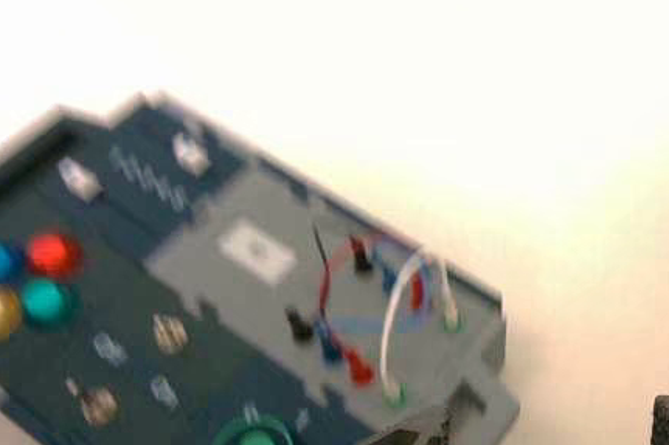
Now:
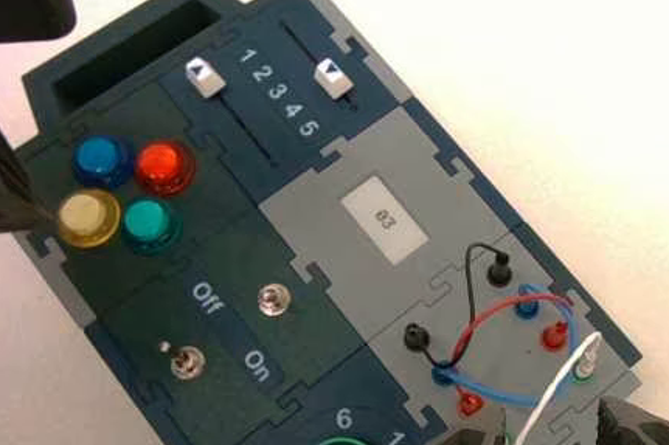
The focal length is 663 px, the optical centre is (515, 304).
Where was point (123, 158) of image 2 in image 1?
[14, 257]
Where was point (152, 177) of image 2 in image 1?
[44, 266]
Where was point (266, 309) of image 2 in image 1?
[163, 346]
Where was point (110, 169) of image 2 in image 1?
[5, 269]
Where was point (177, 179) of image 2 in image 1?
[67, 262]
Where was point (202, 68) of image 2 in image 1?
[77, 176]
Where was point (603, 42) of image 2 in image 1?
[425, 98]
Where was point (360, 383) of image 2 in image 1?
[259, 381]
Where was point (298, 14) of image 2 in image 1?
[153, 117]
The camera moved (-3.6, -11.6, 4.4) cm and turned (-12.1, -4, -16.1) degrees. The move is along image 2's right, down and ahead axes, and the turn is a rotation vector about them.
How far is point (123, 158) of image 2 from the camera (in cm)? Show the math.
Match in image 1: (14, 257)
Lens distortion: too large to triangulate
Estimated depth ≈ 36.2 cm
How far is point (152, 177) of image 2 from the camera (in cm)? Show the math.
Match in image 1: (44, 266)
Lens distortion: small
With the camera's turn undone = (44, 266) rotated by (12.1, 4, 16.1) degrees = (135, 2)
Parallax in y = 2 - 177 = -175 px
Pixels from centre = 2 - 304 = -302 px
Depth = (focal length × move down - pixels from centre × move ahead) / parallax = (663 × (-11.6) - (-302) × 4.4) / (-175) = (-7690.8 - (-1328.8)) / (-175) = -6362 / (-175) = 36.4 cm
